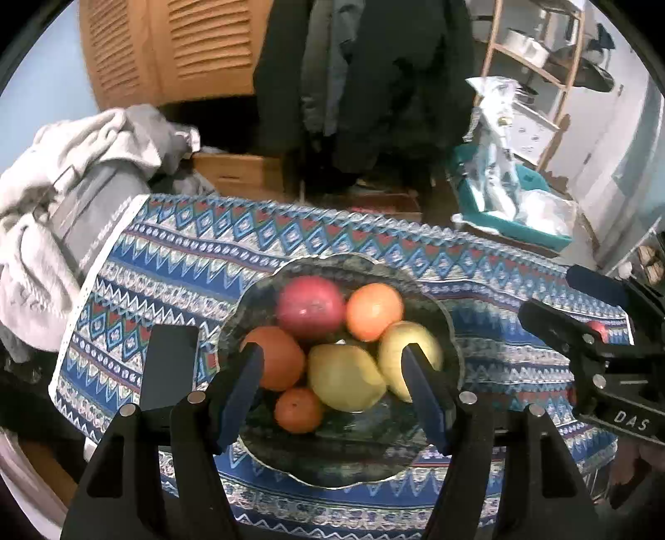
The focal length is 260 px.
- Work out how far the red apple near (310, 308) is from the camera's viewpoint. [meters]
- 0.241 meters
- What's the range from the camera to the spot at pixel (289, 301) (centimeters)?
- 24.3 centimeters
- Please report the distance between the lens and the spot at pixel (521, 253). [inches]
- 13.6 inches
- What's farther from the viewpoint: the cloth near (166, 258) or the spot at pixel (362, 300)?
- the cloth near (166, 258)
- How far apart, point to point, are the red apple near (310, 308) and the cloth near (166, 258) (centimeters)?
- 23.4 centimeters
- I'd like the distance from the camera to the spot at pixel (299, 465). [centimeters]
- 20.2 centimeters
